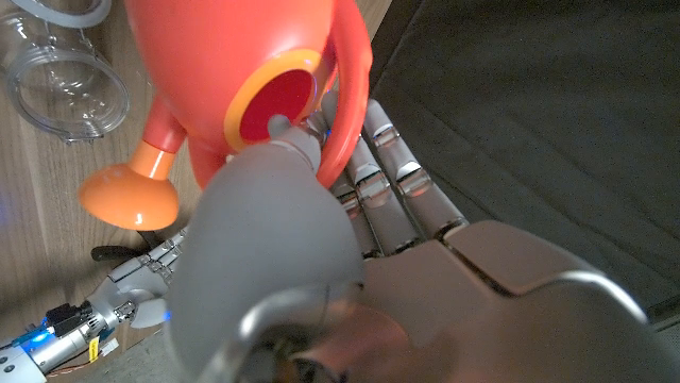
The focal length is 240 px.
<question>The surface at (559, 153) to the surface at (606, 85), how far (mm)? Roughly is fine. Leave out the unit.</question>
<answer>125</answer>
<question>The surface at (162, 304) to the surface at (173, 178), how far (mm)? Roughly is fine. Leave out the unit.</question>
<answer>211</answer>
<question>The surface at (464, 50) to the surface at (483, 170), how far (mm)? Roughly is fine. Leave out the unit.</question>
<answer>260</answer>
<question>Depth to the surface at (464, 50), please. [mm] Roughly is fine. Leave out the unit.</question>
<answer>537</answer>
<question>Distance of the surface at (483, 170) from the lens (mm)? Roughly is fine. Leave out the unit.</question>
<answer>582</answer>
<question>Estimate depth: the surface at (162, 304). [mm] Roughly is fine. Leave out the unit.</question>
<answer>400</answer>
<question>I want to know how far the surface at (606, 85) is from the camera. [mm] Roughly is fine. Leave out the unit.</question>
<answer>437</answer>
